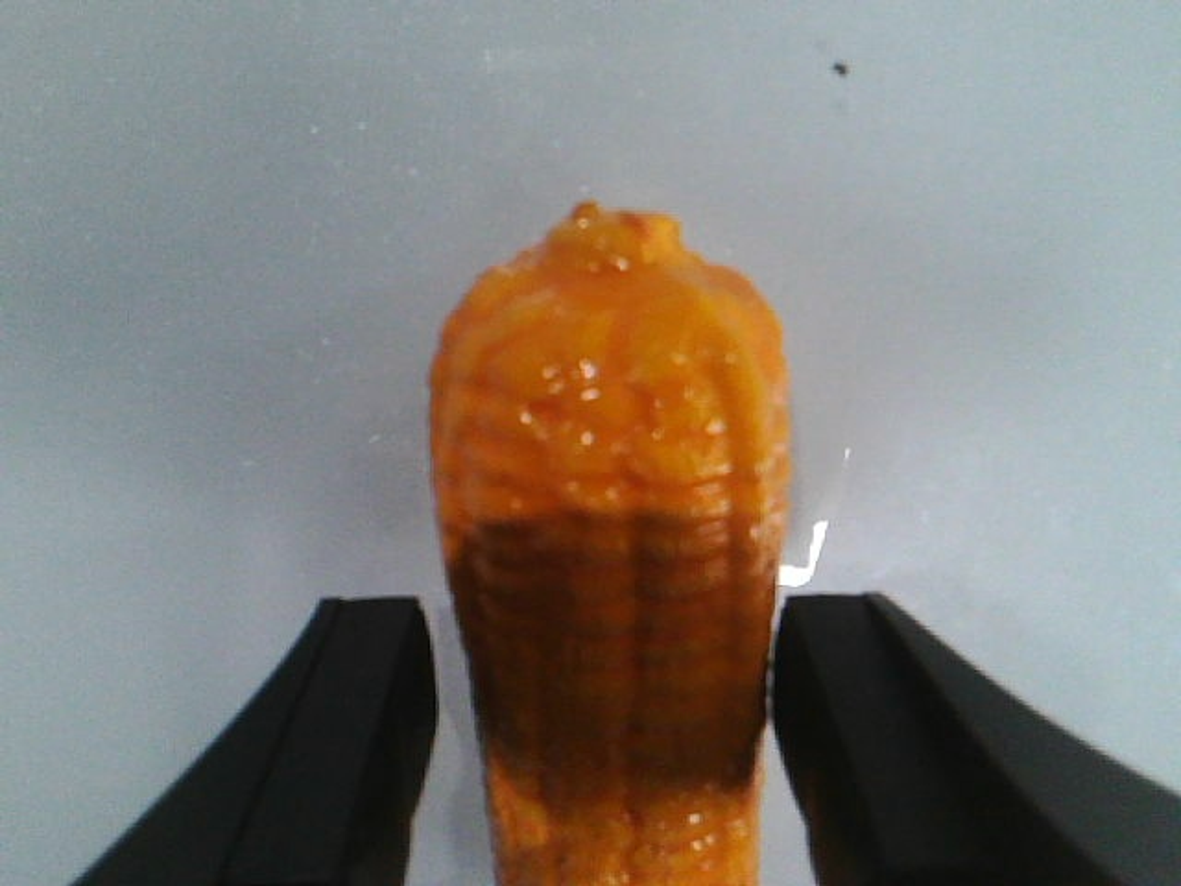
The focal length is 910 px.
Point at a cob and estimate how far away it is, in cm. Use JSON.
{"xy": [609, 373], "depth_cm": 9.0}
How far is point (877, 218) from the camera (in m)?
0.126
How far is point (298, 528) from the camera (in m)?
0.143
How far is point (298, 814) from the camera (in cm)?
7.7
